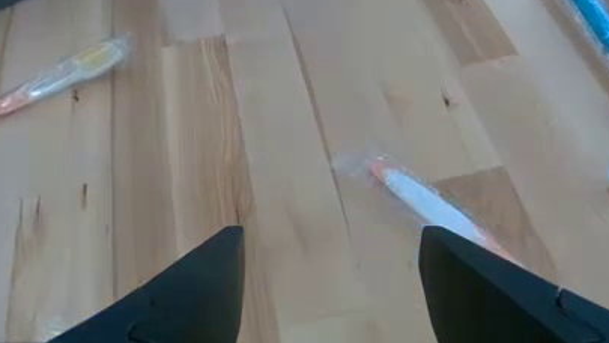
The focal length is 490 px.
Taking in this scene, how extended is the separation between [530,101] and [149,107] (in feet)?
0.749

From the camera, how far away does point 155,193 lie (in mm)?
269

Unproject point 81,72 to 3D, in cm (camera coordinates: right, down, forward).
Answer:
(-14.6, -6.4, 31.3)

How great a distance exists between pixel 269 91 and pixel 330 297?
0.134m

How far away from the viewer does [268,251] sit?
24.5cm

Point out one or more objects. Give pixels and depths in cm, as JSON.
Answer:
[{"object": "white-and-orange toothbrush", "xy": [429, 200], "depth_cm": 24.9}]

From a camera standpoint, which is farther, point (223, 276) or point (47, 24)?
point (47, 24)

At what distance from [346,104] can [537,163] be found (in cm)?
11.0

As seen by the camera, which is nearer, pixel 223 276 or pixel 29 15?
pixel 223 276

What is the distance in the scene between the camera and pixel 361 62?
1.013ft

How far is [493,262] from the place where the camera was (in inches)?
3.41

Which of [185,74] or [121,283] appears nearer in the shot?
[121,283]

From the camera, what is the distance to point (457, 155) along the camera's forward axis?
0.266 meters

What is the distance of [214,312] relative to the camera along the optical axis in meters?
0.075

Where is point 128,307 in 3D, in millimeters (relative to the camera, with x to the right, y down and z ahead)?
(-24, 18, 66)

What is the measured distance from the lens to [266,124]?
0.945 feet

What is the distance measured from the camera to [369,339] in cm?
21.9

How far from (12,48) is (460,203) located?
320 mm
